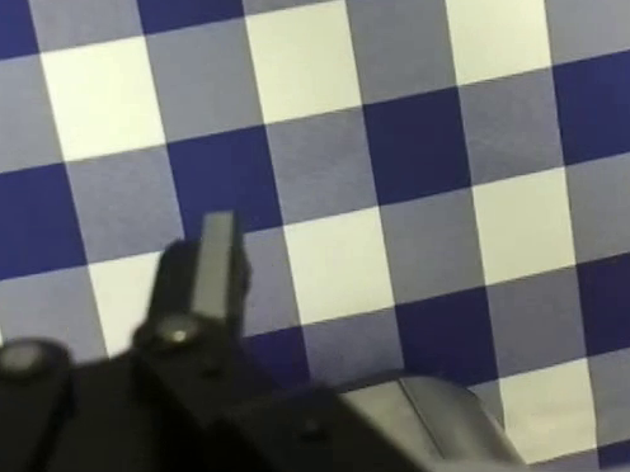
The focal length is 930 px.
From the viewpoint of this photo, the surface at [469, 449] is 0.333 m away.
In this image, the depth of the surface at [34, 429] is roughly 0.101 m.
As the crow flies, the surface at [469, 449] to the surface at [502, 268] is 0.096 m.
